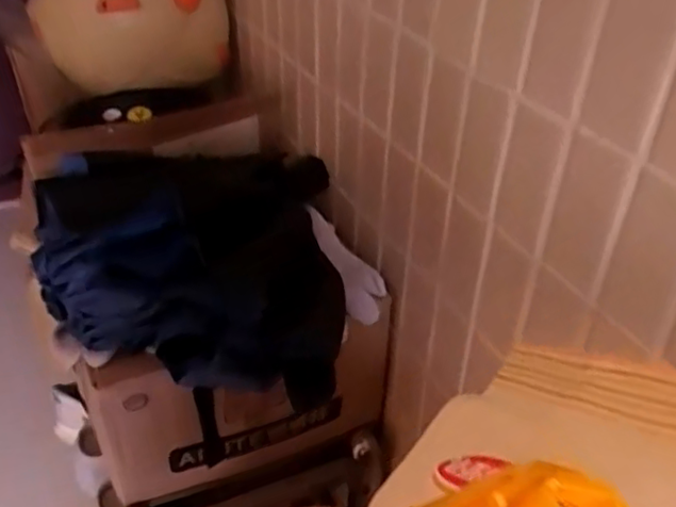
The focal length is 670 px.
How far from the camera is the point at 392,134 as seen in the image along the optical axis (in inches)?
23.19

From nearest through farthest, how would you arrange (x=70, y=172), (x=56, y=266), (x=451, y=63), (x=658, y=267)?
(x=658, y=267) → (x=451, y=63) → (x=56, y=266) → (x=70, y=172)

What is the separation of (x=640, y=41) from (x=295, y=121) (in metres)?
0.48

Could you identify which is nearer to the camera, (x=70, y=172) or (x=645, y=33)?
(x=645, y=33)

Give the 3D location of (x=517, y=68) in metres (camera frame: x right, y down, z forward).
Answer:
(0.113, -0.117, 0.434)

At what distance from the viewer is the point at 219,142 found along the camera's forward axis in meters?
0.76

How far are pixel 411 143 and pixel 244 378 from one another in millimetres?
243

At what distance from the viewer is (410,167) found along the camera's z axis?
22.94 inches

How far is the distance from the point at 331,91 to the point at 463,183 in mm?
209

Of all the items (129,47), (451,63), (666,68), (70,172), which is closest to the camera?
(666,68)

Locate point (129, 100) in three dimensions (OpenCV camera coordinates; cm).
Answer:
(-25.9, -19.0, 82.0)

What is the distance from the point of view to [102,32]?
0.84 m

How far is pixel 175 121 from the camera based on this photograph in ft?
2.32

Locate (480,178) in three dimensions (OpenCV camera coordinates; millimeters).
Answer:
(105, -55, 503)

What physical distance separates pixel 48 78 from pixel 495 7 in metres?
0.67

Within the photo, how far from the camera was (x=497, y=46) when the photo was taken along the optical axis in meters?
0.45

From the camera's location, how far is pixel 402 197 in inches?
23.97

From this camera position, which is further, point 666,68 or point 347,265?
point 347,265

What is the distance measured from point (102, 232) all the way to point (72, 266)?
38mm

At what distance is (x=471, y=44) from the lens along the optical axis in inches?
18.38

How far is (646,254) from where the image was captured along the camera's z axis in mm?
380

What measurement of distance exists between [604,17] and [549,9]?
41 mm

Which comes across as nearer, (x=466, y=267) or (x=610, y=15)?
(x=610, y=15)
